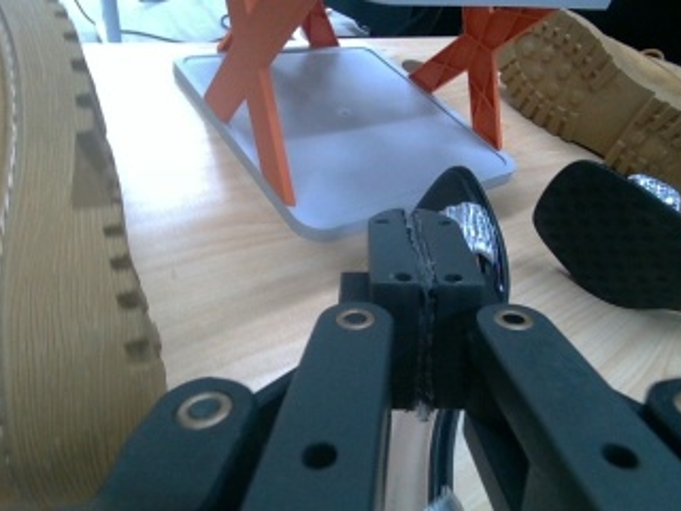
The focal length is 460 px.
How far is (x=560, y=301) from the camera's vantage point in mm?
332

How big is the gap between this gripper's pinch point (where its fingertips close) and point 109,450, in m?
0.111

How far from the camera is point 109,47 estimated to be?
442mm

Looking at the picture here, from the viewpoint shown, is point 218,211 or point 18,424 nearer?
point 18,424

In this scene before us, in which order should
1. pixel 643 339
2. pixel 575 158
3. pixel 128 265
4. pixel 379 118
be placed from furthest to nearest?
pixel 575 158 → pixel 379 118 → pixel 643 339 → pixel 128 265

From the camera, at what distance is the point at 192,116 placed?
1.298 ft

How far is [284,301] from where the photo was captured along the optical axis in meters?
0.284

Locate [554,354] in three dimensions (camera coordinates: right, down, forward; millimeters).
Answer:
(32, 15, 67)

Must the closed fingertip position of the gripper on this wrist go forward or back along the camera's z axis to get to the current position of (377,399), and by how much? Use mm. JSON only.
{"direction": "back", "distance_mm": 51}

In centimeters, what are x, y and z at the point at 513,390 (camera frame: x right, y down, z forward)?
(2.4, 1.9, 6.2)

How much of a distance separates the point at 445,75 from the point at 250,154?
0.773 feet

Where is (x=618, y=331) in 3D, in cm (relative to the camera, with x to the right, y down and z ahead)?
(20.5, 5.6, 32.3)

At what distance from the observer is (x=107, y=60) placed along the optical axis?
42.7 centimetres

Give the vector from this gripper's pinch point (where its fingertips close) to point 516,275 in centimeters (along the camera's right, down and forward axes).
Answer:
(11.4, 1.3, 23.1)

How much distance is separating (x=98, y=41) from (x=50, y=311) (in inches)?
71.34

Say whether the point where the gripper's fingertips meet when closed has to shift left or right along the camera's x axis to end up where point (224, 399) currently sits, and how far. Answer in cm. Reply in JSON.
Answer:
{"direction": "left", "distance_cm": 3.5}

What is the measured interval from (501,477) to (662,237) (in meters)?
0.289

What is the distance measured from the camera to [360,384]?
6.2 centimetres

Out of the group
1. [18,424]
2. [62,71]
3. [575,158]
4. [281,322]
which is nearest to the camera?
[18,424]

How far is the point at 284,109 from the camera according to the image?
1.366 ft

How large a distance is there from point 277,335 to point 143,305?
0.094 m

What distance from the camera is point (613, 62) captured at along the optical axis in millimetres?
448

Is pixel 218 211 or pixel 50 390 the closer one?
pixel 50 390

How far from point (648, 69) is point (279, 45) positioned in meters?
0.405

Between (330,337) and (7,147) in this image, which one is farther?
(7,147)

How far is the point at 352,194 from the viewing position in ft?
1.163

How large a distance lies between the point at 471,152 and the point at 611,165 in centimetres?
18.2
